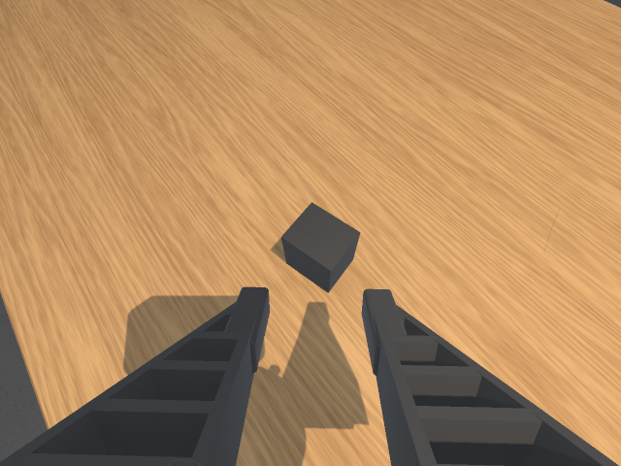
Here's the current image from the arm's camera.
Depth-wise, the surface at [147, 227] exceeds the surface at [429, 319] by 30 millimeters.
Depth-wise, the surface at [138, 188] exceeds the block seen at [319, 246] by 62 millimeters.
Depth-wise, the surface at [301, 128] exceeds the surface at [542, 392] by 86 millimeters.
